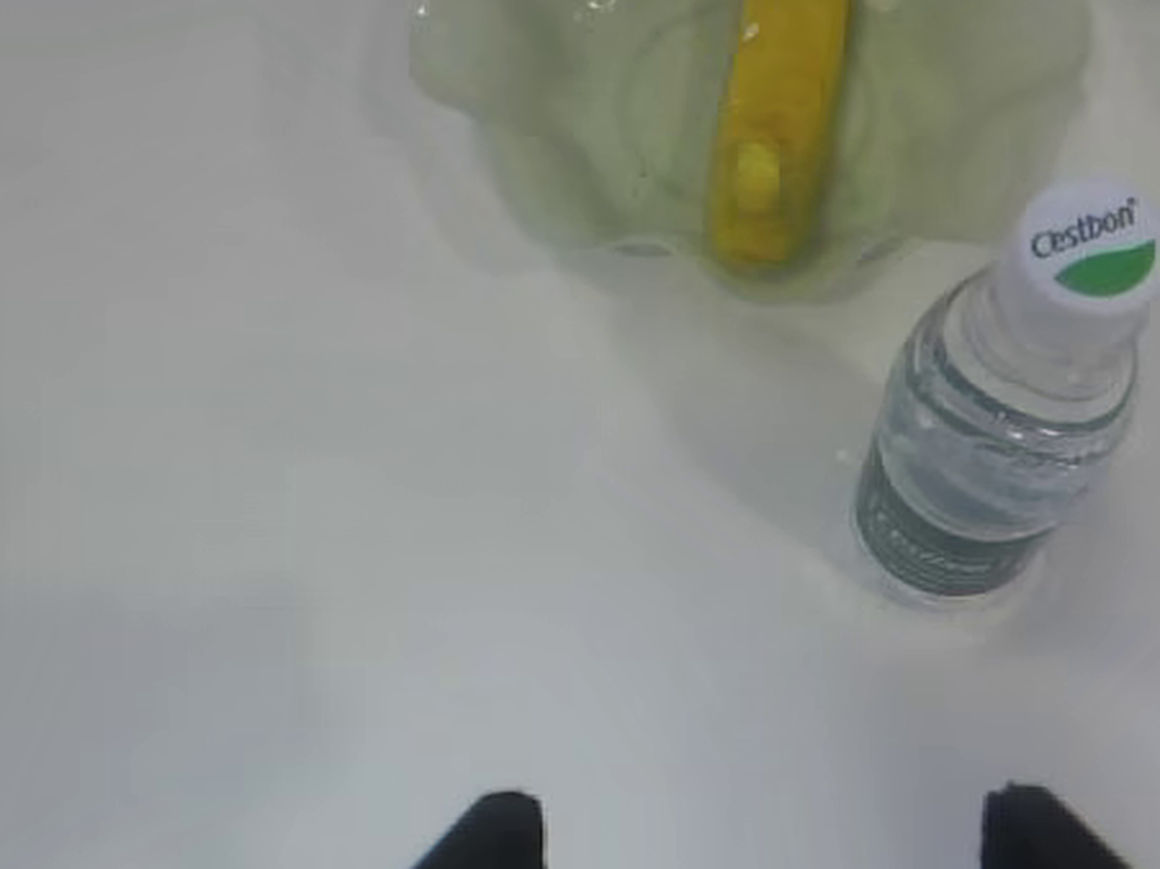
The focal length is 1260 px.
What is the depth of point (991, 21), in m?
0.437
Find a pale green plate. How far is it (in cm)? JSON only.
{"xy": [587, 75], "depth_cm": 46.0}
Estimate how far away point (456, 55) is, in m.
0.411
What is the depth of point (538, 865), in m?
0.115
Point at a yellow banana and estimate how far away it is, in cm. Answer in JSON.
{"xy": [793, 8], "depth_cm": 42.5}
